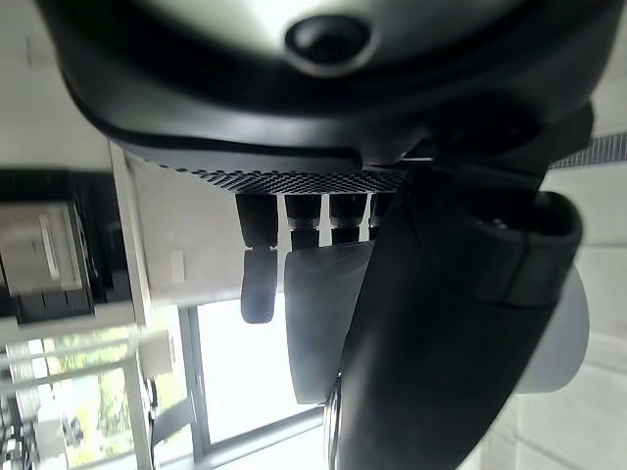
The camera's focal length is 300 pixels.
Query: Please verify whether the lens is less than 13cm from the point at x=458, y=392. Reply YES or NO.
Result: YES
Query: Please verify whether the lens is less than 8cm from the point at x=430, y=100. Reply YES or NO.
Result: YES
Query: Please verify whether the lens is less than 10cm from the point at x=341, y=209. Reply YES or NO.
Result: NO
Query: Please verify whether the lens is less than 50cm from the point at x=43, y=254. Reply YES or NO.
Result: NO
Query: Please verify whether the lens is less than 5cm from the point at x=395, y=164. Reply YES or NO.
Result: NO
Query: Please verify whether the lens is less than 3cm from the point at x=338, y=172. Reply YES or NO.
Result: NO
